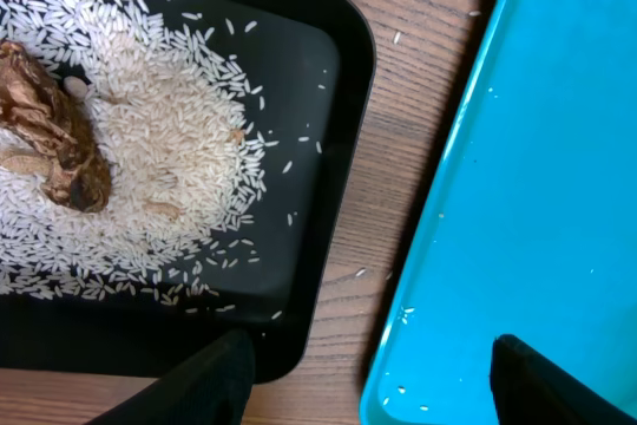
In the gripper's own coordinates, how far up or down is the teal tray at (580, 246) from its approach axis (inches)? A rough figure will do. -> 2 in down
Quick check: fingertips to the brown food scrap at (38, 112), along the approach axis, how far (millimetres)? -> 82 mm
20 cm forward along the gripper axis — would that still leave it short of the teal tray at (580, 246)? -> no
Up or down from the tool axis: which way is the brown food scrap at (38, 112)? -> up
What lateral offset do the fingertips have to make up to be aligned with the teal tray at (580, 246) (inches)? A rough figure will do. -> 5 in right
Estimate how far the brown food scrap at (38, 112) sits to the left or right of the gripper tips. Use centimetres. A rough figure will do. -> 13 cm left
